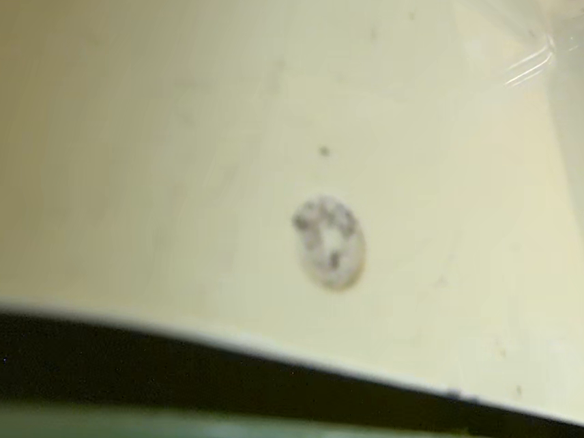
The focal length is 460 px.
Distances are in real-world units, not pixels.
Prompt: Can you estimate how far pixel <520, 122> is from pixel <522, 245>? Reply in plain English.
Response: They're about 1.0 inches apart.

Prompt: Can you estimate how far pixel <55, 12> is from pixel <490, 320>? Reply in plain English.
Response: They're about 2.2 inches apart.

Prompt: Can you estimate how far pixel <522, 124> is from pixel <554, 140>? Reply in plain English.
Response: They're about 0.7 inches apart.

